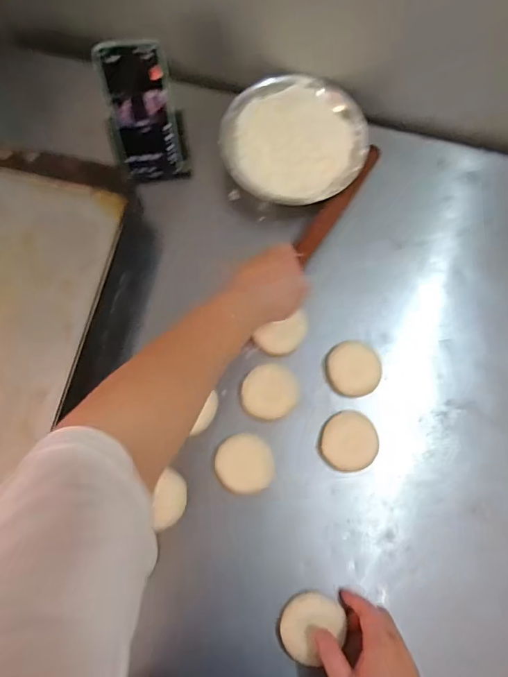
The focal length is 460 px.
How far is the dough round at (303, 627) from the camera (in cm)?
50.8
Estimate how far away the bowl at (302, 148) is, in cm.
64.1
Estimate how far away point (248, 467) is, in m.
0.538
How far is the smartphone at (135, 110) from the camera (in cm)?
58.4
